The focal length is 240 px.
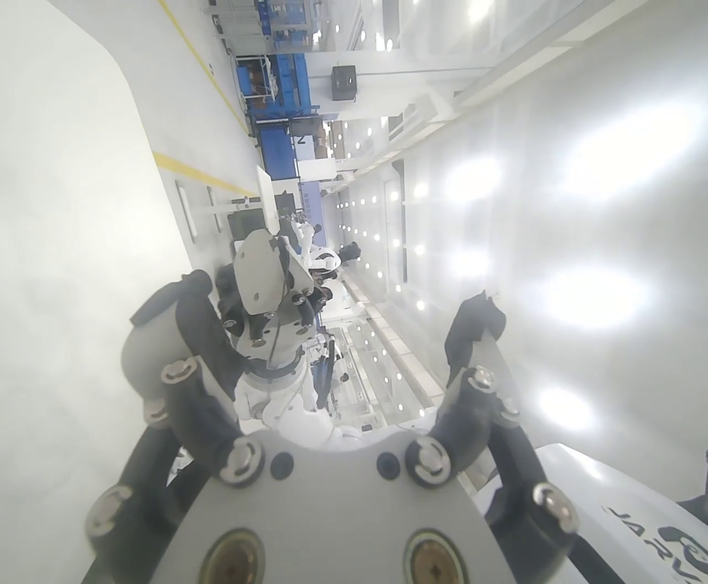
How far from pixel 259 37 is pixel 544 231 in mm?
5815

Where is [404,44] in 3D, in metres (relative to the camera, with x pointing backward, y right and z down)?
(-4.464, 1.162, -4.446)

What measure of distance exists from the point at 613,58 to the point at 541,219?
1.260 m

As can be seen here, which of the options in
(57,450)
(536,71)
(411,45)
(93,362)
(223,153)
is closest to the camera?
(57,450)

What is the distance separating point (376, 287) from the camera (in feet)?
24.708

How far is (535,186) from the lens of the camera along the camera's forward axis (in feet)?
8.463

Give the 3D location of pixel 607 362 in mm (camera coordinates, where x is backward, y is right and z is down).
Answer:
(-2233, 2421, 655)

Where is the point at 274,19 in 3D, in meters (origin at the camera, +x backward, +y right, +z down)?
(-4.500, -1.202, -4.947)

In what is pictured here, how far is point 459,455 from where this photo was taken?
6.8 centimetres

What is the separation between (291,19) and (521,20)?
395.1 centimetres

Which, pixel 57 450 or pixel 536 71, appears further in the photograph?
pixel 536 71

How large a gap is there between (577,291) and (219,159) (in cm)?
417.2

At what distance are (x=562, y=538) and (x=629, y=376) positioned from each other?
3.230 m

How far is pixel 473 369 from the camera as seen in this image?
8.8cm

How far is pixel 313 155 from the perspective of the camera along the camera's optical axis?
5960 millimetres

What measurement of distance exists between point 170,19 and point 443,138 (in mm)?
3976

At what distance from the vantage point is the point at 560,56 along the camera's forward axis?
2.262m

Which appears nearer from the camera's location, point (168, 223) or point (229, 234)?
point (168, 223)

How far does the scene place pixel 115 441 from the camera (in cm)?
28.2

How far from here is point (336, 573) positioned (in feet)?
0.155

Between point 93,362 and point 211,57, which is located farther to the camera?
point 211,57

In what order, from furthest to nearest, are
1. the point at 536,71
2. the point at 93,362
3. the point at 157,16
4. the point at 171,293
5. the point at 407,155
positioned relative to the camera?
the point at 407,155
the point at 536,71
the point at 157,16
the point at 93,362
the point at 171,293

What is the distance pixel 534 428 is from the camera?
3093mm
